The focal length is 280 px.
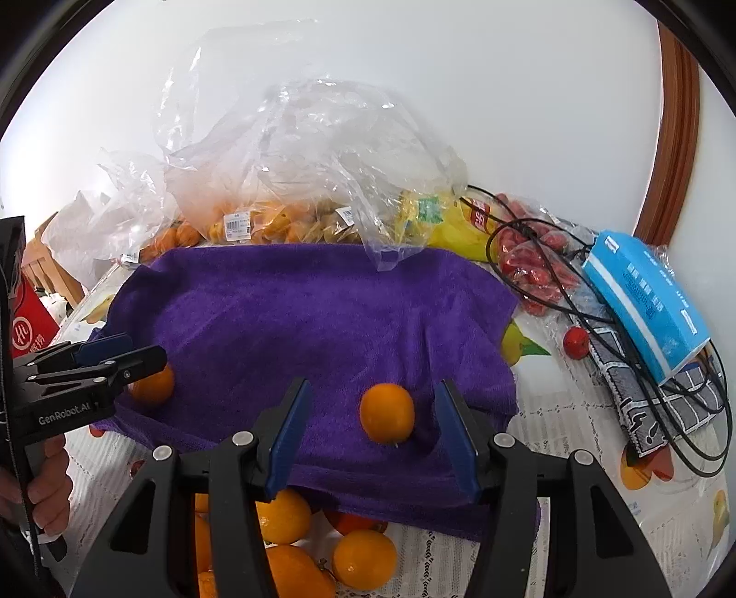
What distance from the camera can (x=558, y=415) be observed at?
0.535 ft

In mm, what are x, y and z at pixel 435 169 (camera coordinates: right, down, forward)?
(87, -204, 359)

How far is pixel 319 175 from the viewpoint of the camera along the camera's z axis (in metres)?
0.272

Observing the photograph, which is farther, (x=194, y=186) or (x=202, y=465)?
(x=194, y=186)

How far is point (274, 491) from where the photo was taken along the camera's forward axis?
0.208 ft

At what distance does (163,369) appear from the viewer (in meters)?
0.152

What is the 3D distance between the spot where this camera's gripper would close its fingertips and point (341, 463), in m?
0.058

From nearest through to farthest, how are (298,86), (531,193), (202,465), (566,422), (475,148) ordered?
(202,465) → (566,422) → (298,86) → (475,148) → (531,193)

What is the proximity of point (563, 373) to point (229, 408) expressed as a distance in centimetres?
25.7

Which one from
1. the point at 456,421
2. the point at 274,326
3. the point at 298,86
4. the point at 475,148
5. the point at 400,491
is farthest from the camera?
the point at 475,148

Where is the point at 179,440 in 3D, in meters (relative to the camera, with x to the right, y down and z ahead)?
(-0.111, 0.073, 0.121)

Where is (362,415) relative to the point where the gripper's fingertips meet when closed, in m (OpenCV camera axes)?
(-0.007, 0.021, 0.024)

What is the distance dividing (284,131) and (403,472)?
1.056 ft

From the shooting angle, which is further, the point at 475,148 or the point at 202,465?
the point at 475,148

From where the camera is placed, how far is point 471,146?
0.328m

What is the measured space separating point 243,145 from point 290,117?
6.3 cm

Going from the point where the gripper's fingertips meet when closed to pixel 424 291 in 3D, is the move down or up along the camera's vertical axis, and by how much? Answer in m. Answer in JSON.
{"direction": "up", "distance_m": 0.056}

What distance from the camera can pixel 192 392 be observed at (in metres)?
0.180

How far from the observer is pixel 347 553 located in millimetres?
94

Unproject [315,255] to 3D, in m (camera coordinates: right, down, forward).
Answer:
(-0.057, -0.056, 0.269)

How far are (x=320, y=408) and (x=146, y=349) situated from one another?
4.94 inches

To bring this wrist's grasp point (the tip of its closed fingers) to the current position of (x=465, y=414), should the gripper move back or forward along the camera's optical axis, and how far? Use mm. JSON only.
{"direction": "back", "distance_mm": 42}

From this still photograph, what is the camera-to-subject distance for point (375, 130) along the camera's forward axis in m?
0.327

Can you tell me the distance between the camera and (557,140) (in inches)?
11.37

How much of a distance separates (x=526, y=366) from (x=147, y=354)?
0.899 ft

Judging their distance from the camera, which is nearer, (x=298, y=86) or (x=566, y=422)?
(x=566, y=422)

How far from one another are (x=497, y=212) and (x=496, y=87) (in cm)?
18.1
